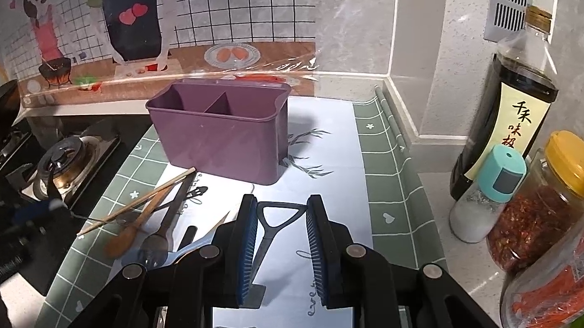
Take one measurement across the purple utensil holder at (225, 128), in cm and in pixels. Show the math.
Actual size ≈ 13.4 cm
Opposite edges: (213, 174), (220, 80)
Size in the image = √((220 − 213)² + (174 − 80)²) = 94 px
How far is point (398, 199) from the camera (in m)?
0.302
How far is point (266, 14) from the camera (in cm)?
43.5
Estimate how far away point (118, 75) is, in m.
0.546
